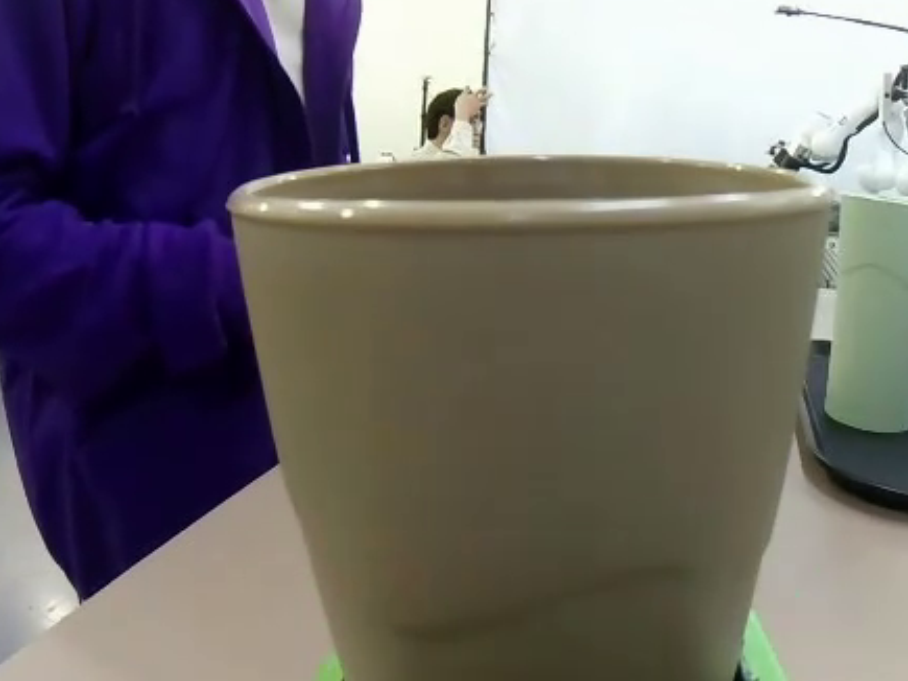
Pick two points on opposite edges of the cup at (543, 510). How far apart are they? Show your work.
True size ≈ 5.7 cm
Edge pixels: (295, 510), (777, 510)
Size in pixels = 777 − 295 = 482 px
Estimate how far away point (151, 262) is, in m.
0.439
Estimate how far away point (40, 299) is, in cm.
40.0
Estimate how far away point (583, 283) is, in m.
0.061
